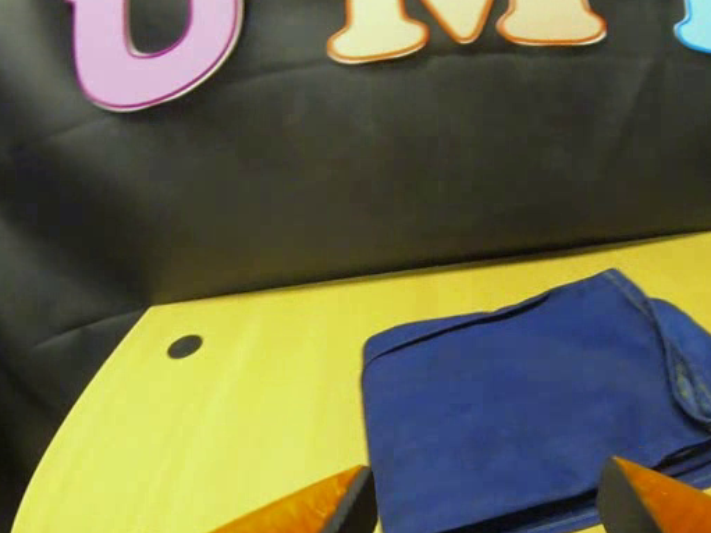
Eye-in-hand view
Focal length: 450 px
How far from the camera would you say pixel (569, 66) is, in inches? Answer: I'd say 17.1 in.
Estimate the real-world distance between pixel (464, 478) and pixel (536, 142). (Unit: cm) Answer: Around 43.5 cm, point to point.
